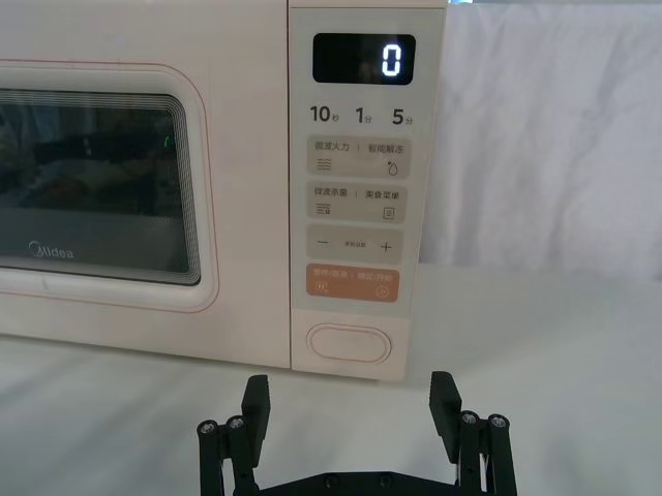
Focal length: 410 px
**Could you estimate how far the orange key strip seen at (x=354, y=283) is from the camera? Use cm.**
25.9

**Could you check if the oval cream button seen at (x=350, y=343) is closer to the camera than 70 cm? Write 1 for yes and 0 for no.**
1

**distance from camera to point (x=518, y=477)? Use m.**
0.234

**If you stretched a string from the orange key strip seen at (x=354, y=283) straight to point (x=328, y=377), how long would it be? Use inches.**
3.5

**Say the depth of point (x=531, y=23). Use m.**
0.469

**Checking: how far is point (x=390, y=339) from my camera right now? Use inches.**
10.7

